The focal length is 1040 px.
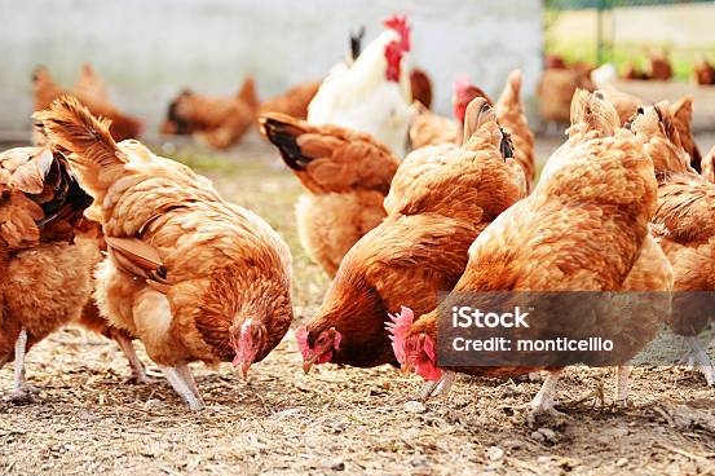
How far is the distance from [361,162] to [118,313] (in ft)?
6.92

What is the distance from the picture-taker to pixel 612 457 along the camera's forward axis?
380 centimetres

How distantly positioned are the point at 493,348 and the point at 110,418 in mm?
1784

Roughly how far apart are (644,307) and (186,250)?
1983 mm

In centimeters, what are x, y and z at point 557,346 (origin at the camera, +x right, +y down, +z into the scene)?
(77, 42, 402)

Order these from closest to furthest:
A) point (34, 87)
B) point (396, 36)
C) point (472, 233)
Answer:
point (472, 233) < point (396, 36) < point (34, 87)

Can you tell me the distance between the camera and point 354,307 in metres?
4.60

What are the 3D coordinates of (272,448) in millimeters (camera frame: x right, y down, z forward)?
(-328, 807, 4004)

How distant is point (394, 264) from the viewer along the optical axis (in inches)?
181

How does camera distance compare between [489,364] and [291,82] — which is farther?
[291,82]

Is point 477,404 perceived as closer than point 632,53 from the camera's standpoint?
Yes

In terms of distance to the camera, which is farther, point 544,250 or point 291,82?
point 291,82

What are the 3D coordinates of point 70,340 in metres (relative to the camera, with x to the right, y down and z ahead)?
(-1.69, 0.61, 6.14)

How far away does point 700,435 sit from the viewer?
13.1 ft

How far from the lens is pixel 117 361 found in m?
5.76

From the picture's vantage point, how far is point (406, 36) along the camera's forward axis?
8987 mm

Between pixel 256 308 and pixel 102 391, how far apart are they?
114 centimetres

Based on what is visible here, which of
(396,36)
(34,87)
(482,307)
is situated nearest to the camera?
(482,307)

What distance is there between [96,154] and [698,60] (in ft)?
57.0

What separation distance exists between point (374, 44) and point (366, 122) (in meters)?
1.04

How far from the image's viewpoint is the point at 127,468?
393 cm

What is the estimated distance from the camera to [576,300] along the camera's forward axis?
399cm

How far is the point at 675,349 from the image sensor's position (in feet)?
17.7
